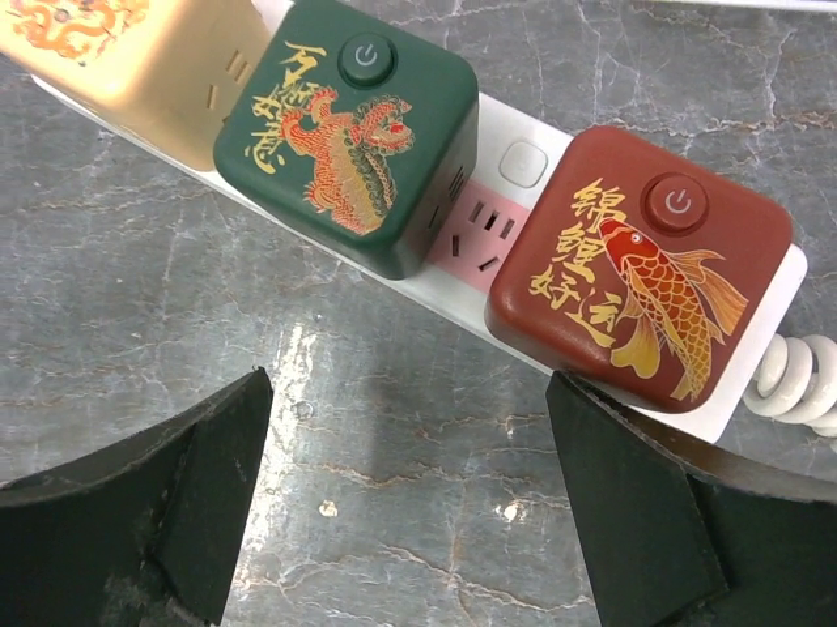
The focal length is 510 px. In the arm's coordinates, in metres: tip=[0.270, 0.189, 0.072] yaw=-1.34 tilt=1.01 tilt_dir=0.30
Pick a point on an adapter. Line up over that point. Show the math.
Adapter: at (347, 136)
Where the gripper would land: (426, 385)
Error right in the image ≈ -0.012 m
Error up in the image ≈ 0.062 m
Image right, in the arm's axes = (cos(yaw), sin(yaw)) = (cos(-1.34), sin(-1.34)) = (0.229, -0.973)
Image up, in the arm's axes = (-sin(yaw), cos(yaw)) = (0.973, 0.229)
Move = error right × image right + error up × image up = -0.012 × (0.229, -0.973) + 0.062 × (0.973, 0.229) = (0.058, 0.026) m
Goal = tip + move = (0.270, 0.189) + (0.058, 0.026) = (0.328, 0.215) m
Length of the move = √(0.058² + 0.026²) = 0.064 m
Lined up already (within 0.02 m)? 0.064 ≥ 0.02, so no
